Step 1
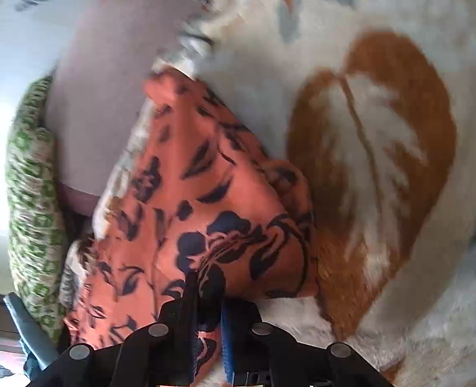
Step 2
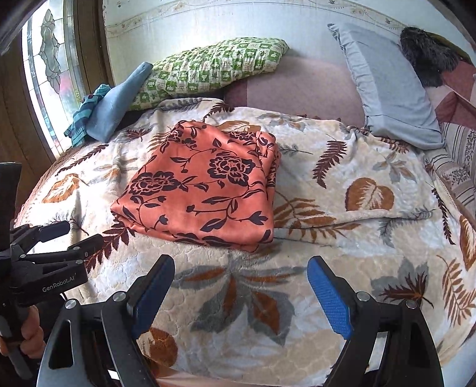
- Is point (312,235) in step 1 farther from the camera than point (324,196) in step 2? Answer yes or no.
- no
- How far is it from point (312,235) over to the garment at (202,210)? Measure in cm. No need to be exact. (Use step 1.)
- 6 centimetres
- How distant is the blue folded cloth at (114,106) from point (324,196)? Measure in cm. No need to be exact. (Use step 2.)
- 68 centimetres
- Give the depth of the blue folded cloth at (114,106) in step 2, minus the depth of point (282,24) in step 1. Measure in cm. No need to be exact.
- 32 centimetres
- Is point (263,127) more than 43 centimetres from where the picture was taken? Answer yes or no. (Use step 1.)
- no
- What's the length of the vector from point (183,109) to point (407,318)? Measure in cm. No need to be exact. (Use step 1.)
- 18 centimetres
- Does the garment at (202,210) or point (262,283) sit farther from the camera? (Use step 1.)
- the garment at (202,210)
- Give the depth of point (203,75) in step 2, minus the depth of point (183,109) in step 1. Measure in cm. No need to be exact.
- 38 centimetres
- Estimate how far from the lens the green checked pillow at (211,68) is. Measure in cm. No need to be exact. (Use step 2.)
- 54 centimetres
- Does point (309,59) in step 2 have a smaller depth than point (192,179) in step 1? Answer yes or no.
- no
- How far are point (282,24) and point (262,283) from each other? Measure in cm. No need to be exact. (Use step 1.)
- 20 centimetres
